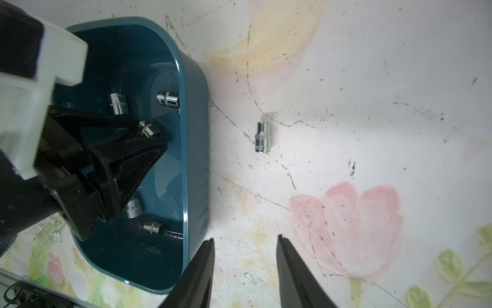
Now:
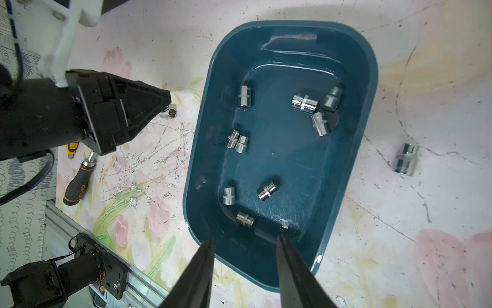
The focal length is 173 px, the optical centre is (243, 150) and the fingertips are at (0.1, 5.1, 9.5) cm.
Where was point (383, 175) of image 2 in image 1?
[253, 155]
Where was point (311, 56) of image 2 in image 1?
[152, 52]
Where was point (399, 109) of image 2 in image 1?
[252, 89]
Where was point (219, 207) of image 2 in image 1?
[128, 222]
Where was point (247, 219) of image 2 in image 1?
[152, 227]
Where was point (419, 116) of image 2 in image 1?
[268, 92]
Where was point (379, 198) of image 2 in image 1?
[255, 177]
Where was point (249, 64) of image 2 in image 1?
[115, 70]
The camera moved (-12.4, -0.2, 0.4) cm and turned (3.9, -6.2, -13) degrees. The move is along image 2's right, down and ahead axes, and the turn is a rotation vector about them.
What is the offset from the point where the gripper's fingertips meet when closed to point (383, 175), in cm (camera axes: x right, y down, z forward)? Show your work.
In image 1: (253, 155)
Lens distortion: small
Without the rotation = (253, 155) rotated by (-3.9, 6.2, 13) degrees = (269, 171)
Disparity in x = 269 - 383 = -114 px
Pixels from centre = 269 - 243 = 26 px
Depth = (focal length * move right - pixels from centre * move ahead) / disparity = (173 * (-12.4) - 26 * 0.4) / (-114) = (-2145.2 - 10.4) / (-114) = -2155.6 / (-114) = 18.9 cm
Right of the camera ~ 15.4 cm
Down from the camera ~ 2.6 cm
From the fingertips = (right, down, depth) - fingertips = (15.4, 2.6, 18.9) - (0.1, 5.1, 9.5) = (15.3, -2.5, 9.4) cm
Is that point where the fingertips would close? no
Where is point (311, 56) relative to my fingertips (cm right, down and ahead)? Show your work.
In image 1: (152, 52)
Lens distortion: small
Without the rotation = (152, 52) rotated by (-3.9, 6.2, 13) degrees = (198, 56)
Disparity in x = 198 - 311 = -113 px
Pixels from centre = 198 - 243 = -45 px
Depth = (focal length * move right - pixels from centre * move ahead) / disparity = (173 * (-12.4) - (-45) * 0.4) / (-113) = (-2145.2 - (-18)) / (-113) = -2127.2 / (-113) = 18.8 cm
Right of the camera ~ 7.4 cm
Down from the camera ~ -9.6 cm
From the fingertips = (right, down, depth) - fingertips = (7.4, -9.6, 18.8) - (0.1, 5.1, 9.5) = (7.3, -14.7, 9.3) cm
Is that point where the fingertips would close? no
